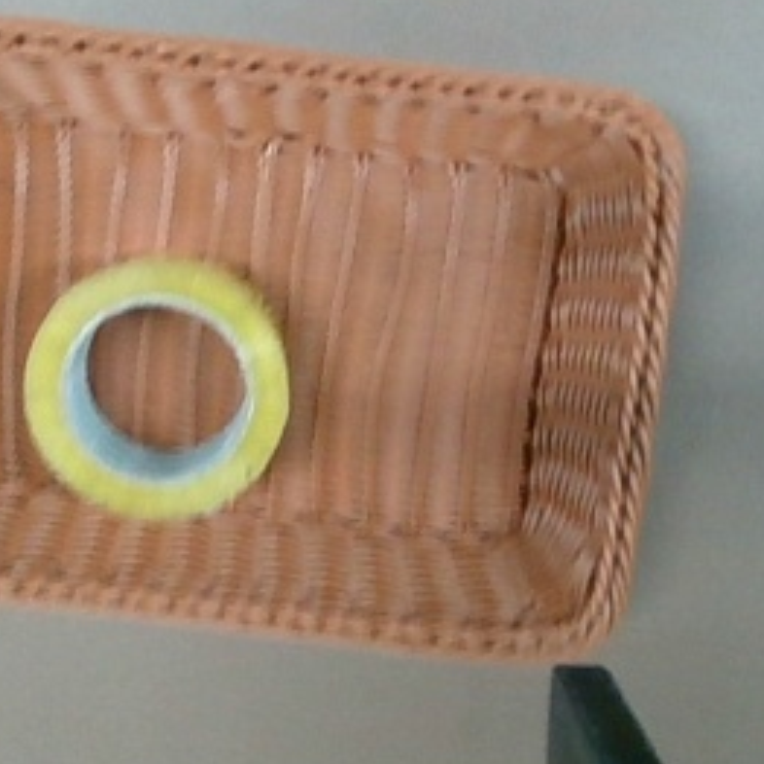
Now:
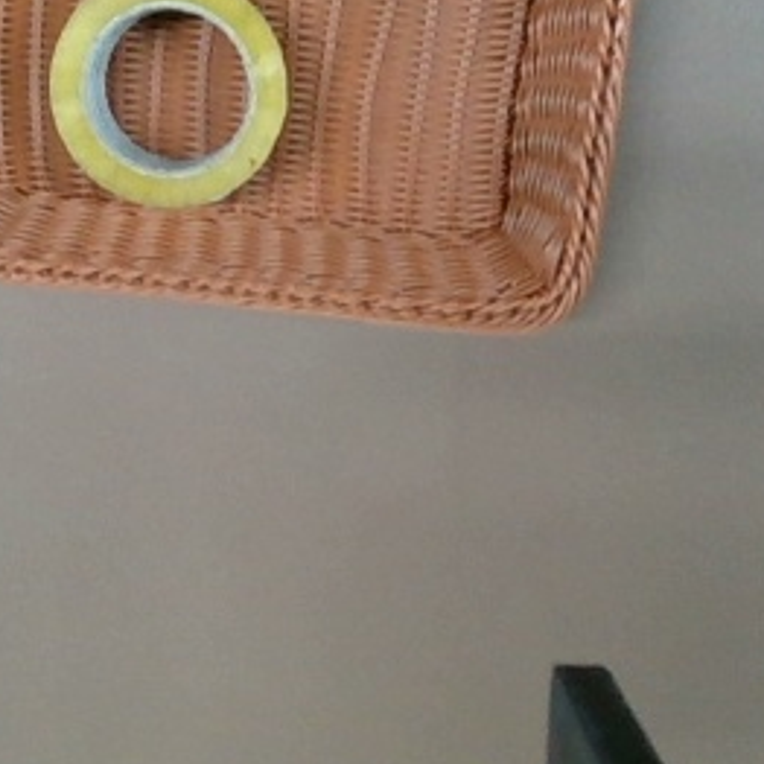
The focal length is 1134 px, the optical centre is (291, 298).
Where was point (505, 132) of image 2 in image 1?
[525, 424]
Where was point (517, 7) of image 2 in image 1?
[538, 292]
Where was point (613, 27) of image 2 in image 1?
[649, 331]
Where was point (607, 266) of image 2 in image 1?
[637, 568]
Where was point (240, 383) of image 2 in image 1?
[229, 692]
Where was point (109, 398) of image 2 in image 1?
[81, 707]
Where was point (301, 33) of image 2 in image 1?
[303, 315]
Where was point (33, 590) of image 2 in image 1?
out of view
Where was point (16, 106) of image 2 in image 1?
out of view
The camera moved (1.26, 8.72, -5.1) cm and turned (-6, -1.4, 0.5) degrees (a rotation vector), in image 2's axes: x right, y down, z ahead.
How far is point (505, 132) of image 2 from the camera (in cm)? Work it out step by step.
In image 1: (525, 424)
Lens distortion: small
With the camera's turn undone = (525, 424) rotated by (6, 1.4, -0.5) degrees = (553, 303)
Disparity in y = 303 - 132 = 171 px
Pixels from centre = 303 - 298 = 5 px
Depth = (focal length * move down - pixels from centre * move ahead) / disparity = (1134 * 8.72 - 5 * (-5.1)) / 171 = (9888.48 - (-25.5)) / 171 = 9913.98 / 171 = 58.0 cm
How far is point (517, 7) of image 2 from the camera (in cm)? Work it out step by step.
In image 1: (538, 292)
Lens distortion: small
With the camera's turn undone = (538, 292) rotated by (6, 1.4, -0.5) degrees = (568, 170)
Disparity in y = 170 - 7 = 163 px
Pixels from centre = 170 - 298 = -128 px
Depth = (focal length * move down - pixels from centre * move ahead) / disparity = (1134 * 8.72 - (-128) * (-5.1)) / 163 = (9888.48 - 652.8) / 163 = 9235.68 / 163 = 56.7 cm
